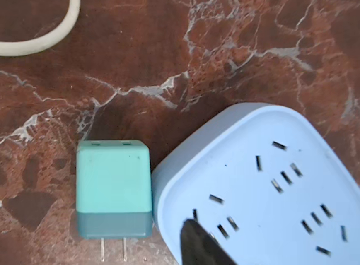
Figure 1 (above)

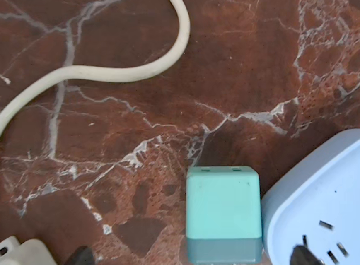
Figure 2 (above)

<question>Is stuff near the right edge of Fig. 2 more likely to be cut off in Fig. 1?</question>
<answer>no</answer>
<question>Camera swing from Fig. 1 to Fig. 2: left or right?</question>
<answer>left</answer>
